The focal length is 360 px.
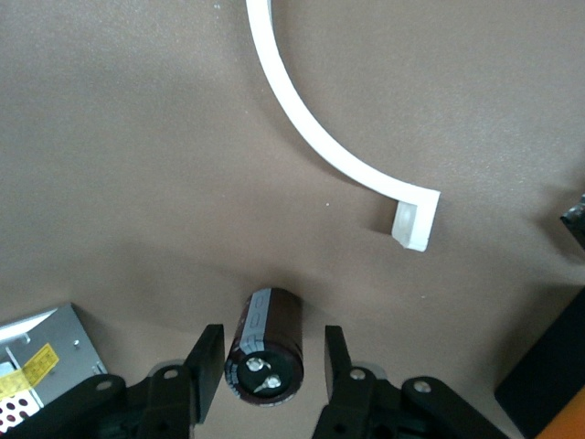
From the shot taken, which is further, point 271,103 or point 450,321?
point 450,321

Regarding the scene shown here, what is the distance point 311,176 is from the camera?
15.7 cm

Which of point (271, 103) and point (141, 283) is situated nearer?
point (271, 103)

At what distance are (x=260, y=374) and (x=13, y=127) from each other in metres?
0.148

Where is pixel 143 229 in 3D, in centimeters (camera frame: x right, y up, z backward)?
(-7.1, -0.3, -16.3)

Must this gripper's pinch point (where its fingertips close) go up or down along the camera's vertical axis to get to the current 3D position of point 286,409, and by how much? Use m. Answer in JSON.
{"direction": "down", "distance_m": 0.037}

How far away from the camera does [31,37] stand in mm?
143

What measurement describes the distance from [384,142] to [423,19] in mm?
50

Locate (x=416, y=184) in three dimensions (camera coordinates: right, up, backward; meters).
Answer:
(0.054, 0.017, -0.157)

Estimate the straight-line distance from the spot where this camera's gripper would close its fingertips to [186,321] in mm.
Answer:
47

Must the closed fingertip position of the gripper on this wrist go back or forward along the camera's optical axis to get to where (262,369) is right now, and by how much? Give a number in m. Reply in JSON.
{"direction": "back", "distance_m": 0.035}

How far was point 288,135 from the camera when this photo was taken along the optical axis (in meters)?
0.152

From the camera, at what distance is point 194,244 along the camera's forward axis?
165 millimetres

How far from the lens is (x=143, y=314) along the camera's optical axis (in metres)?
0.174

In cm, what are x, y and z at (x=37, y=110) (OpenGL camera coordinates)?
(-11.1, 4.9, -15.1)

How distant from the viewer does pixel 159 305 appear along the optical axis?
0.568ft

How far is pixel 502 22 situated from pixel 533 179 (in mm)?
67

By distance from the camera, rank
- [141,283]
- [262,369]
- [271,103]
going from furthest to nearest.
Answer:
[141,283] > [271,103] > [262,369]

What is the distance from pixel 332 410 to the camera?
9.1cm

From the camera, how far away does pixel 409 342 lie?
6.98 inches

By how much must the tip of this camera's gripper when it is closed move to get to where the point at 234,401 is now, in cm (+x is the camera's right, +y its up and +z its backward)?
(-2.2, -3.2, -2.3)

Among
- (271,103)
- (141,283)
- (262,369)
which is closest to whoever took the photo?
(262,369)

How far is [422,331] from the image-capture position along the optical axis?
0.176 m

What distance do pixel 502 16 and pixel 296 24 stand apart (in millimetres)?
82

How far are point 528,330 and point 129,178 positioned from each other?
0.205 metres

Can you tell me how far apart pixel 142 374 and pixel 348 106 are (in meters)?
0.167

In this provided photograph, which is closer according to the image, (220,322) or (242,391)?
(242,391)
